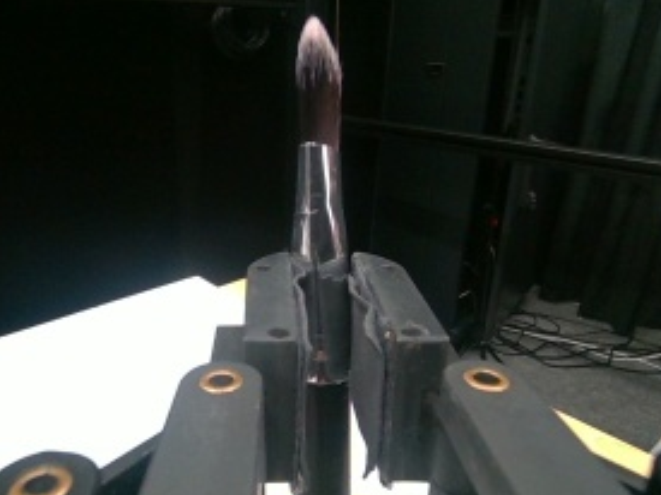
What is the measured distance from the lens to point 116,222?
117.5cm

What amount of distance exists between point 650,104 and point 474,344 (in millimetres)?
898

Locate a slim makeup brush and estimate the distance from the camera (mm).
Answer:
(316,205), 108 mm

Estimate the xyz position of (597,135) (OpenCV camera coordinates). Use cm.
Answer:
(86.6, -36.5, 182.0)

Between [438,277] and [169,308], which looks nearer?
[169,308]

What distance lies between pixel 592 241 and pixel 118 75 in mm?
1694

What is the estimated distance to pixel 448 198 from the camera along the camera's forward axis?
1.55m

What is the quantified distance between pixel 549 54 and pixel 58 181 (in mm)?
1315

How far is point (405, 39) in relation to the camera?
1.52m

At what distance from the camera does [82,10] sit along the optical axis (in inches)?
39.50

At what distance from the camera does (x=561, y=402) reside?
157.4 centimetres

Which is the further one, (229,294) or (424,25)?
(424,25)

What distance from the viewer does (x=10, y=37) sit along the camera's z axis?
0.91 m

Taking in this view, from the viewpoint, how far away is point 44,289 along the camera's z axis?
1080 millimetres

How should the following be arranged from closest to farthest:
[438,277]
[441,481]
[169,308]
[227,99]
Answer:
[441,481], [169,308], [227,99], [438,277]

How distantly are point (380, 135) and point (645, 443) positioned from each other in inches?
41.76

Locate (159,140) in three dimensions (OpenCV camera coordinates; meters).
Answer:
(-0.404, -0.252, 1.205)

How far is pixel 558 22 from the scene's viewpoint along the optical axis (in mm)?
1512
